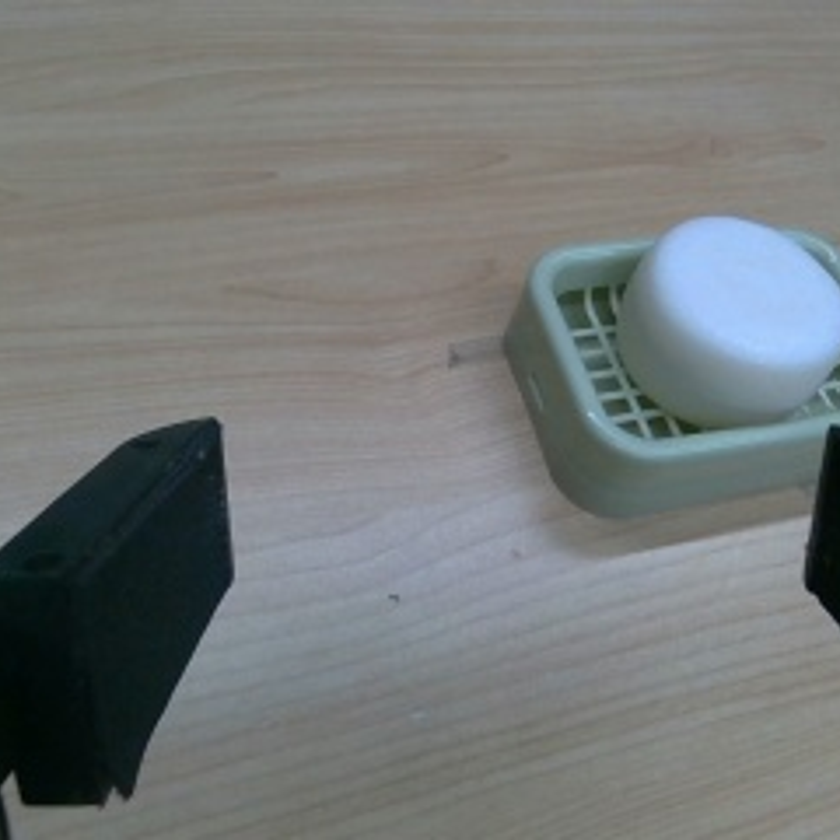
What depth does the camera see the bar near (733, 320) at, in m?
0.217 meters.
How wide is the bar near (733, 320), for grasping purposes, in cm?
6.2 centimeters.
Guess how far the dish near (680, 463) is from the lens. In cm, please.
21.7 centimeters.
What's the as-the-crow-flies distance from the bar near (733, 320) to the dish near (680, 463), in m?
0.044 meters.
